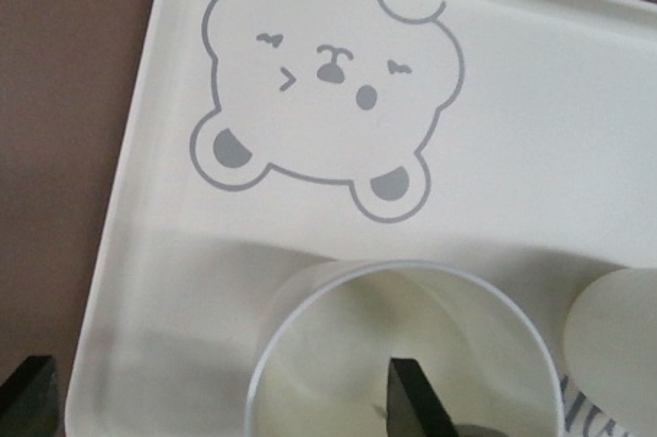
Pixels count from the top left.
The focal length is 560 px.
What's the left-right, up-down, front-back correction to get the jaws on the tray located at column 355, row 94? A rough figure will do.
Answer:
right: 5 cm, then up: 9 cm, then forward: 6 cm
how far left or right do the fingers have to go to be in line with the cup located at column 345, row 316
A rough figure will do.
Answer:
right: 4 cm
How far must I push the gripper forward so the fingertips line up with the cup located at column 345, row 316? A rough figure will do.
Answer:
5 cm
